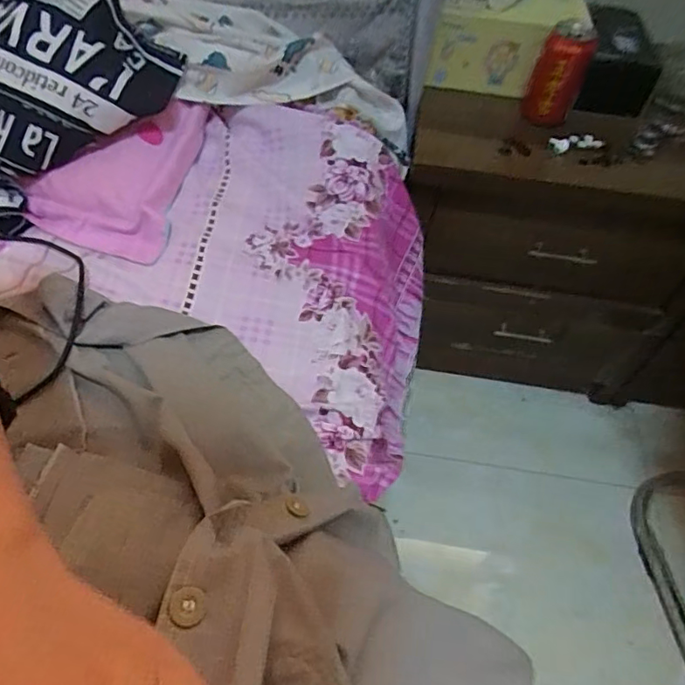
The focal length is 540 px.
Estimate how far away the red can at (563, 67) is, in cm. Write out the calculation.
Edges: (579, 20), (538, 126)
Real span: about 14.7 cm
Span in the image = sqrt((579 - 538)^2 + (126 - 20)^2) = 114 px
Distance = focal length * real span / span in the image = 540 * 14.7 / 114 = 69.6 cm
